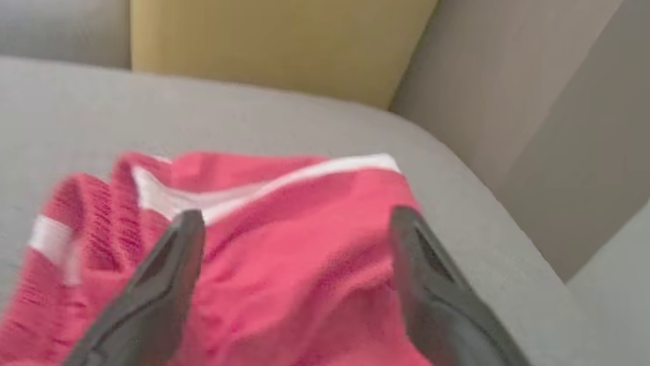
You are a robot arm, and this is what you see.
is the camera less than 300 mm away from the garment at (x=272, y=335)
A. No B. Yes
B. Yes
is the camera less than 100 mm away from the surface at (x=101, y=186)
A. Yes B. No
B. No
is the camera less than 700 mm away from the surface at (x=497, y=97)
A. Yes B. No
A. Yes
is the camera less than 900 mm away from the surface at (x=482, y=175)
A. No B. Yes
B. Yes
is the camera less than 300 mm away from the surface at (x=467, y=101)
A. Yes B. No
B. No
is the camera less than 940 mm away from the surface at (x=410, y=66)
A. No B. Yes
B. Yes
